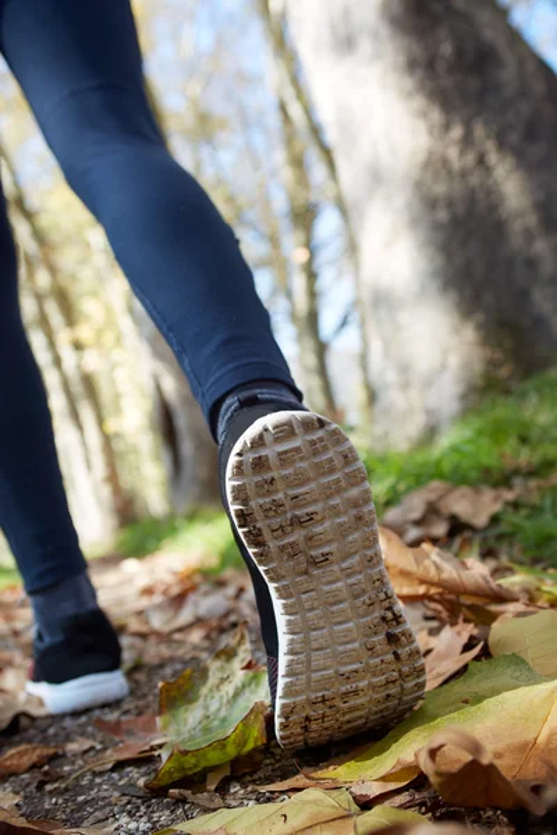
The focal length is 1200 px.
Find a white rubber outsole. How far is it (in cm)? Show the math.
Location: (323, 581)
Opposite edges: (281, 414), (359, 731)
Size in the image = √((359 − 281)² + (731 − 414)²) = 326 px
Physical size ≈ 24.5 cm
Distance = focal length × physical size ÷ size in the image = 1200 × 24.5 ÷ 326 = 90.2 cm
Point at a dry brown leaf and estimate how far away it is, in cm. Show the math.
Location: (436, 574)
Opposite edges: (383, 555), (518, 599)
Size in the image = √((518 − 383)² + (599 − 555)²) = 142 px
Physical size ≈ 12.8 cm
Distance = focal length × physical size ÷ size in the image = 1200 × 12.8 ÷ 142 = 108.2 cm
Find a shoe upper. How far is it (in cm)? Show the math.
Location: (77, 650)
Opposite edges: (29, 675), (114, 631)
Size in the image = √((114 − 29)² + (675 − 631)²) = 96 px
Physical size ≈ 9.9 cm
Distance = focal length × physical size ÷ size in the image = 1200 × 9.9 ÷ 96 = 123.8 cm
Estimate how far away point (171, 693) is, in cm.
105.7
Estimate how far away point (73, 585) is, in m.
1.230
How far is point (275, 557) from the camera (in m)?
0.892
